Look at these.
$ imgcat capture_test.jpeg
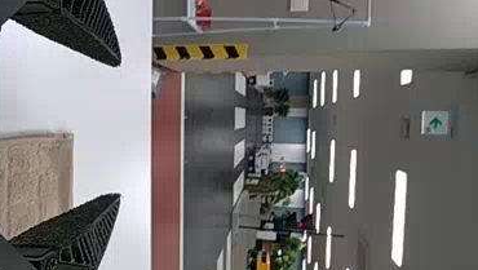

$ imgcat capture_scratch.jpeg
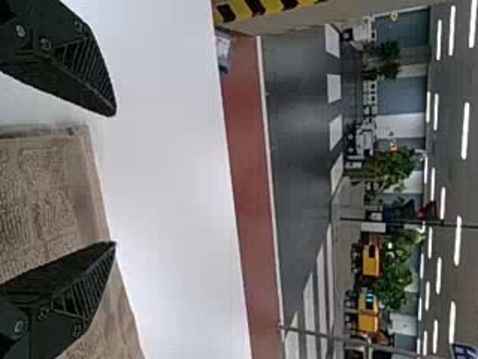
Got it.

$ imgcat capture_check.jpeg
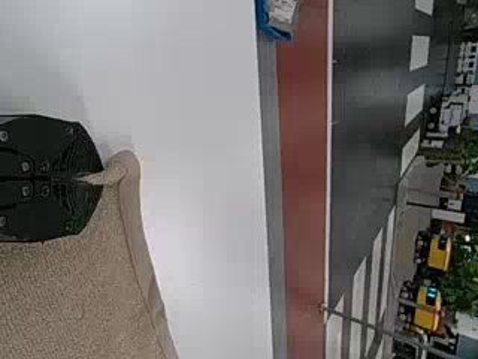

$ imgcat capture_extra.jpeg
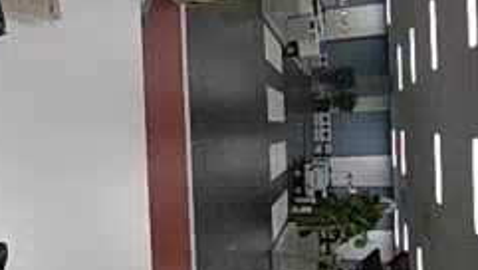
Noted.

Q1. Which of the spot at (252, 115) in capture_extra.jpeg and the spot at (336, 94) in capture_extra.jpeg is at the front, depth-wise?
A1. spot at (252, 115) in capture_extra.jpeg

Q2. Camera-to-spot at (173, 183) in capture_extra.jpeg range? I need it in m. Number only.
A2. 2.89

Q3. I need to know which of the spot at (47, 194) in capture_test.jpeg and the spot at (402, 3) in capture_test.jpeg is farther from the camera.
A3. spot at (402, 3) in capture_test.jpeg

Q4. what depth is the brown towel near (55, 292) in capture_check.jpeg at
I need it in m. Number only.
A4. 0.18

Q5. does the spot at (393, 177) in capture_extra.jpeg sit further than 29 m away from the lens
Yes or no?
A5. no

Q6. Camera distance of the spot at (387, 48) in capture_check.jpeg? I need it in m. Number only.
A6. 4.24

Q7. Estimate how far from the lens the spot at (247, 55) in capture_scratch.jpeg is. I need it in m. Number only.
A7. 2.62

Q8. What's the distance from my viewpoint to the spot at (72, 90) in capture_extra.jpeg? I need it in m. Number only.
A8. 0.42

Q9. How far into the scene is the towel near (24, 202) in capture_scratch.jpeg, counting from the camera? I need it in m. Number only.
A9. 0.18

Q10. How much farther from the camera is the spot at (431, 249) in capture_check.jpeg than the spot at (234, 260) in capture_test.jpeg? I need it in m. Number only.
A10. 1.59

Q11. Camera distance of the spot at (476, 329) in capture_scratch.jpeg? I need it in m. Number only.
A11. 6.23

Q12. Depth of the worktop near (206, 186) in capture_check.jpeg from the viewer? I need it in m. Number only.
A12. 0.29

